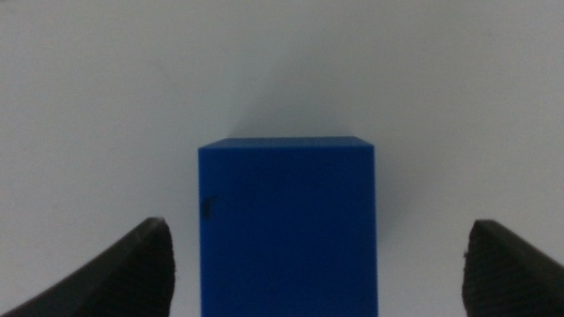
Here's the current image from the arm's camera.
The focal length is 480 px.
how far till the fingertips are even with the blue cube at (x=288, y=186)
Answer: 19 millimeters.
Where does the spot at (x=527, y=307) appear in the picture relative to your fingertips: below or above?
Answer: Below.
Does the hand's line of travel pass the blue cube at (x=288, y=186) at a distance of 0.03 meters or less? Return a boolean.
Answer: True
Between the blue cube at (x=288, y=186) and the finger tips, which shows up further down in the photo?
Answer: The finger tips.
